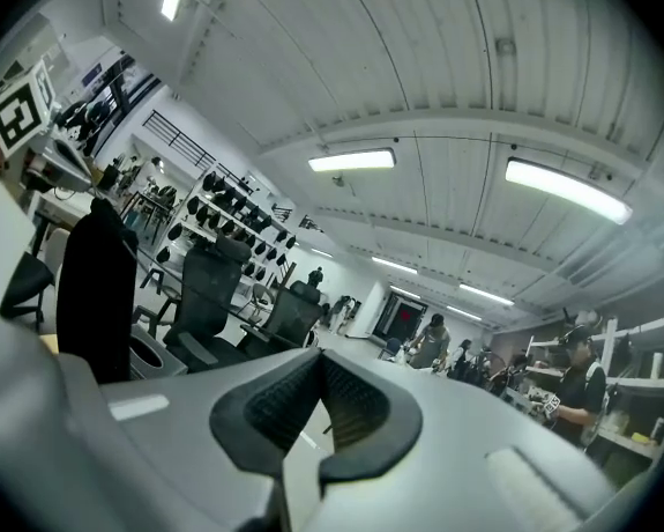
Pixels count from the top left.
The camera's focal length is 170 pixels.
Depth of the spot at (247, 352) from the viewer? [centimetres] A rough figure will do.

118 cm.

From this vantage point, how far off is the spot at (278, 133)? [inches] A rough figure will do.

88 in.

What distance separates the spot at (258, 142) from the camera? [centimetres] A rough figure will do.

268 cm.

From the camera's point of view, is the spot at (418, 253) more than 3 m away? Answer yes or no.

Yes.

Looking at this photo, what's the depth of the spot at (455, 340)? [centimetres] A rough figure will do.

407 cm.

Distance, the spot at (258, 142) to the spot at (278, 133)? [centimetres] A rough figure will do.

75 cm.

